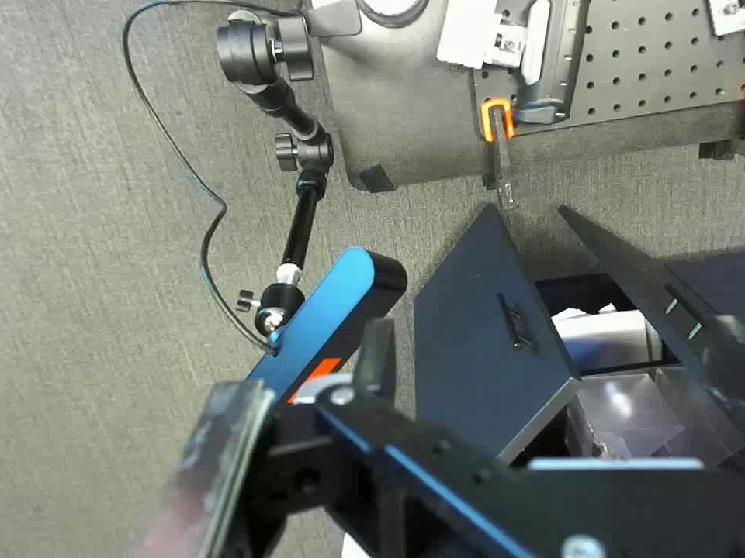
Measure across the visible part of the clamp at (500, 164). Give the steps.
True span ~ 11.0 cm
Endpoints: (495, 98), (504, 209)
Span in pixels = sqrt((504 - 495)**2 + (209 - 98)**2) = 111 px
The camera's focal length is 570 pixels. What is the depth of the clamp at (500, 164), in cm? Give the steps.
Depth = focal length * true span / span in pixels = 570 * 11.0 / 111 = 56.5 cm
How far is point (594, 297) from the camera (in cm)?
147.2
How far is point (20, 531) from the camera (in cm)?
177.0
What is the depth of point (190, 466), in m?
0.096
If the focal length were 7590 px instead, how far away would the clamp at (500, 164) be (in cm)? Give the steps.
Depth = focal length * true span / span in pixels = 7590 * 11.0 / 111 = 752.2 cm
